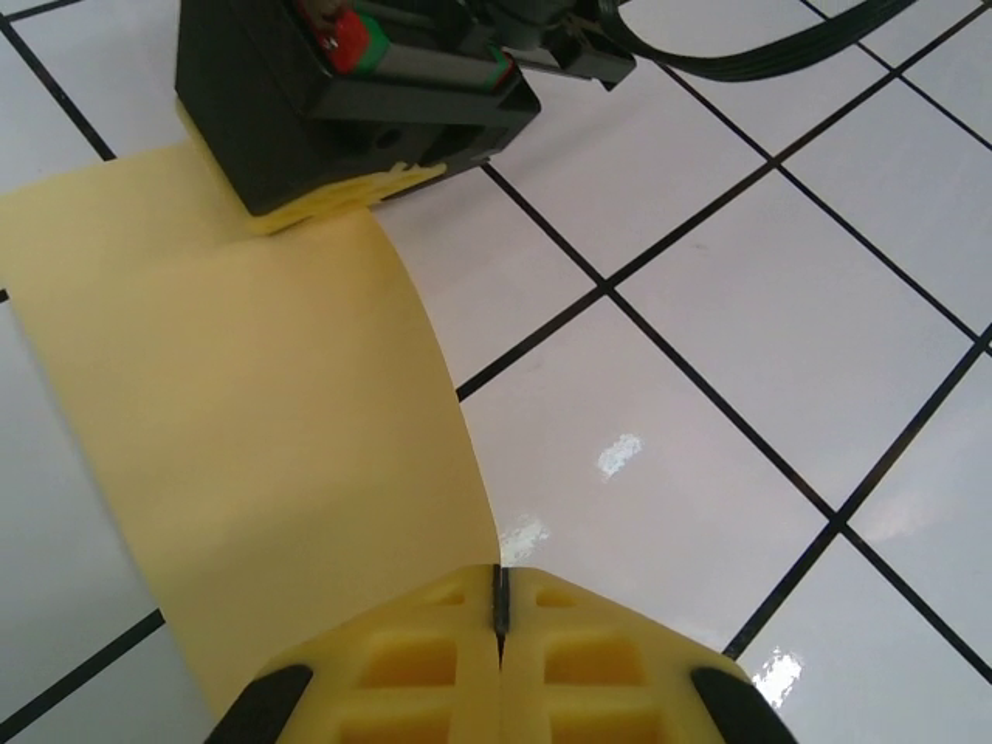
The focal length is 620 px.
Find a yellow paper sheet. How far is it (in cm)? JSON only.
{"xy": [253, 386], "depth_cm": 16.8}
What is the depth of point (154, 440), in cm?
15.8
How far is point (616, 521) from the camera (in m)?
0.170
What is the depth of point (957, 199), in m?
0.251
